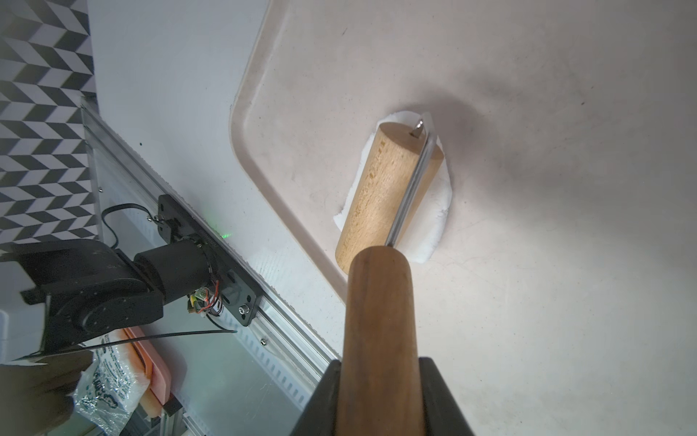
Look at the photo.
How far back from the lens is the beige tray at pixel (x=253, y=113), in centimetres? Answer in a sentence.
Looking through the camera, the beige tray at pixel (x=253, y=113) is about 22.4 cm away.
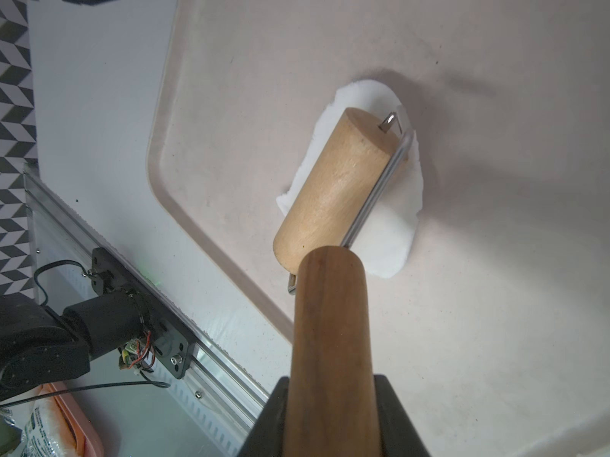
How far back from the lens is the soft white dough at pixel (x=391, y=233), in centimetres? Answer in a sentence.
Looking through the camera, the soft white dough at pixel (x=391, y=233) is about 15.3 cm away.
